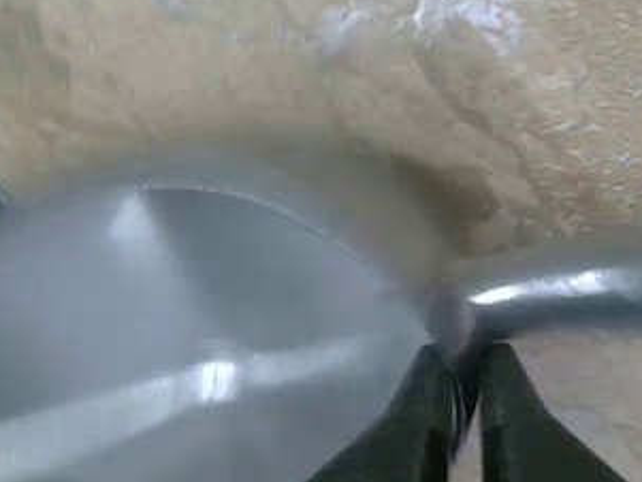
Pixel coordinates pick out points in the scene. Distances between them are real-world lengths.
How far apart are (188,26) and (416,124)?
0.161ft

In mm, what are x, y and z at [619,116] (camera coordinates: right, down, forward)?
(52, -22, 141)

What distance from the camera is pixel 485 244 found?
0.539 ft

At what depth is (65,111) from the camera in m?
0.195

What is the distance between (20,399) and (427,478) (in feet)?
0.562

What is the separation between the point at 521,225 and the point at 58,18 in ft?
0.339

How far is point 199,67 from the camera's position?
17.4 centimetres

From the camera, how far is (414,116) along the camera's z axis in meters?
0.159

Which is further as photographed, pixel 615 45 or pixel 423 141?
pixel 423 141

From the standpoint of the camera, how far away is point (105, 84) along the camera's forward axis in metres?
0.186

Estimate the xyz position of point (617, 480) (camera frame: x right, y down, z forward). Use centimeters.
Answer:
(3.0, 2.5, 8.2)

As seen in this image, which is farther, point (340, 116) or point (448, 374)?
point (340, 116)

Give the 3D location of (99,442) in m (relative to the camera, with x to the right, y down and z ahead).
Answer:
(-0.056, 0.052, 0.227)

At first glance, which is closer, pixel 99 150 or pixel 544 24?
pixel 544 24

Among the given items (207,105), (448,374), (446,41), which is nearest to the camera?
(448,374)

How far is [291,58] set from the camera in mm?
165

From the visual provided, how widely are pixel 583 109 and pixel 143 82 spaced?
0.091m

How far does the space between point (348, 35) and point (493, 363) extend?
68 millimetres

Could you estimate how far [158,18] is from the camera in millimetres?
173

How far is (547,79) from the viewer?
144 millimetres

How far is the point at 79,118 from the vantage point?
0.634ft

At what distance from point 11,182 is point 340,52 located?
94 mm

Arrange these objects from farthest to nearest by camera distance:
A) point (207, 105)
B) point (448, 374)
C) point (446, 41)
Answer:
point (207, 105) > point (446, 41) > point (448, 374)
